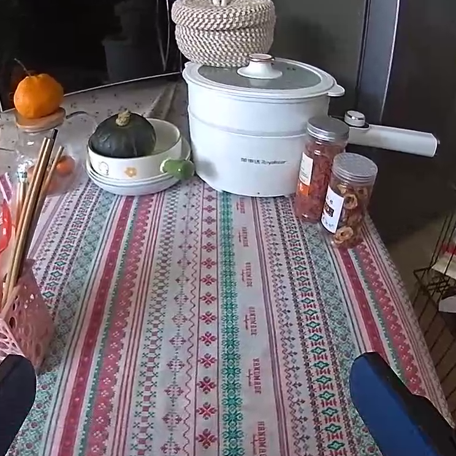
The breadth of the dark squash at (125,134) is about 98mm.
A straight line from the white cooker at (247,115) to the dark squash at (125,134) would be 189mm long.
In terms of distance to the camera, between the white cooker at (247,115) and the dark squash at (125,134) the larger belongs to the dark squash.
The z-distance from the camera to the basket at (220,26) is 476mm.
